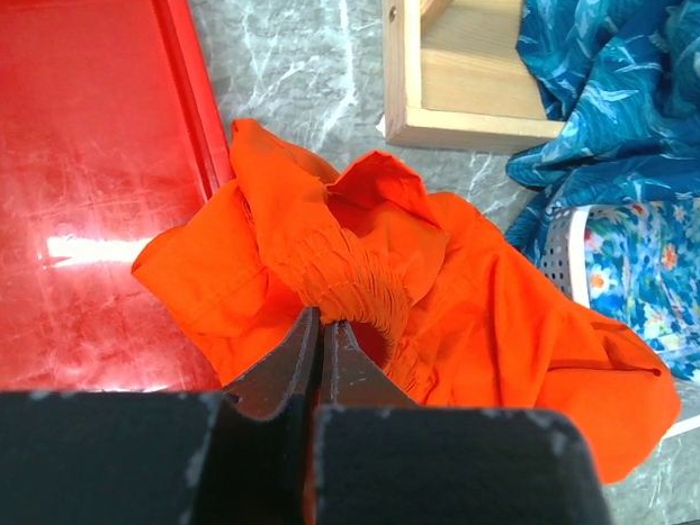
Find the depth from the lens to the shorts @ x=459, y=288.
Maybe 289 mm.
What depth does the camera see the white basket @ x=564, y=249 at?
That's 366 mm.
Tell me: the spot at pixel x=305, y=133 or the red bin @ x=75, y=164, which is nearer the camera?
The closer one is the red bin @ x=75, y=164.
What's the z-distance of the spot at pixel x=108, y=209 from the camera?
Somewhere near 338 mm.
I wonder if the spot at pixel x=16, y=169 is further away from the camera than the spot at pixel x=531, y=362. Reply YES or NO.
YES.
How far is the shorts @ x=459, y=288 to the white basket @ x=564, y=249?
Best guess: 134 mm.
